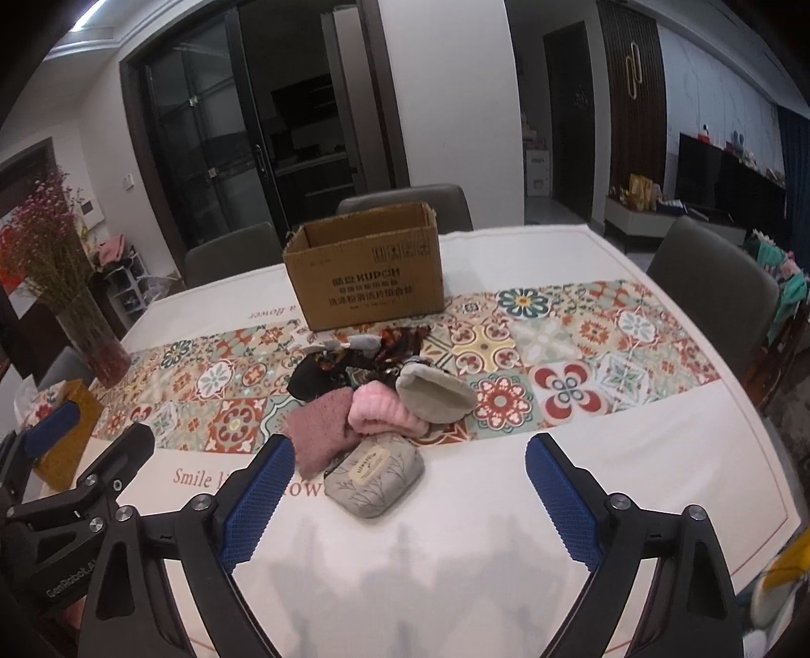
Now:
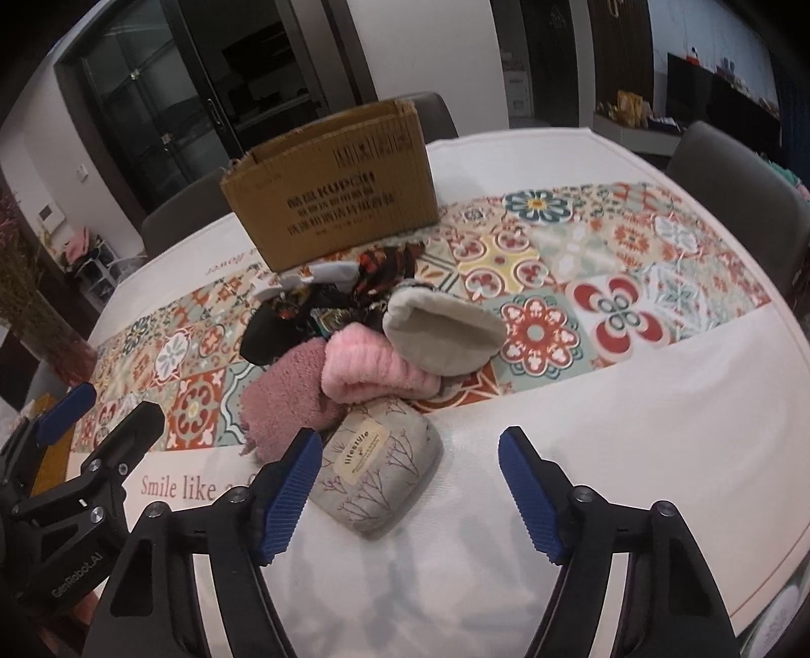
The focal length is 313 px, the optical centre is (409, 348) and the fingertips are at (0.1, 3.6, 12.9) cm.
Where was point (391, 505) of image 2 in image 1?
[386, 500]
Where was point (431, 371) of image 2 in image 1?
[422, 417]
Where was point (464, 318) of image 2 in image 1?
[449, 386]
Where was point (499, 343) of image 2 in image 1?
[472, 406]
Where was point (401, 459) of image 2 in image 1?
[396, 470]
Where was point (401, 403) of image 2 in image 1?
[400, 437]
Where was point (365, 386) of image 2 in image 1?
[378, 423]
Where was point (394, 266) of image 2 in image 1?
[406, 343]
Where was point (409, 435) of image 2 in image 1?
[403, 456]
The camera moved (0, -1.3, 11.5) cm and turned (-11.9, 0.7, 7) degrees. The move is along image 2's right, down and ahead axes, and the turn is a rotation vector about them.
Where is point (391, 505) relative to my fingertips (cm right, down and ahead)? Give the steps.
In image 1: (386, 500)
Lens distortion: small
Without the rotation = (386, 500) rotated by (11.9, -0.7, -7) degrees = (398, 428)
Parallax in y = 428 - 505 = -77 px
Pixels from centre = 428 - 348 = 80 px
Depth = (focal length · move down - pixels from centre · move ahead) / parallax = (313 · (-1.3) - 80 · 11.5) / (-77) = (-406.9 - 920) / (-77) = -1326.9 / (-77) = 17.2 cm
Right of the camera ≈ -1.1 cm
Down from the camera ≈ 9.4 cm
Offset = (right, down, depth) - fingertips = (-1.1, 9.4, 17.2) - (0.1, 3.6, 12.9) = (-1.2, 5.8, 4.3) cm
Would closing now pinch that exact spot? no
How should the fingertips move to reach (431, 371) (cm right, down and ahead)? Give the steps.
In image 1: (422, 417)
Lens distortion: too large to triangulate
Depth ≈ 21.0 cm
Right of the camera = (x - centre x) · depth / focal length = (431 - 409) · 21.0 / 313 = 1.5 cm
Down from the camera = (y - centre y) · depth / focal length = (371 - 348) · 21.0 / 313 = 1.5 cm
Offset = (right, down, depth) - fingertips = (1.5, 1.5, 21.0) - (0.1, 3.6, 12.9) = (1.4, -2.1, 8.1) cm
Would closing now pinch that exact spot? no
